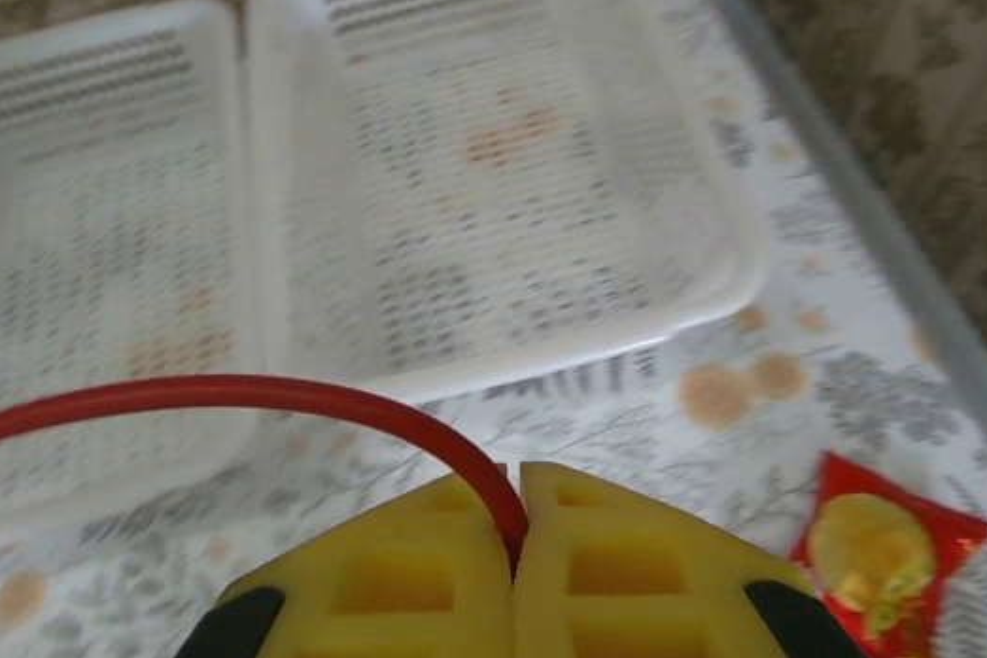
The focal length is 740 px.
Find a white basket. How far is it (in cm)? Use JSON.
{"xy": [500, 201], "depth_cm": 52.6}
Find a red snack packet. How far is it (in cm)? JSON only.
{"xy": [882, 547], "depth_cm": 37.1}
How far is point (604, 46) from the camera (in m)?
0.55
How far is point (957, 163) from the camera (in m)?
0.46
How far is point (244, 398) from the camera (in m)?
0.08
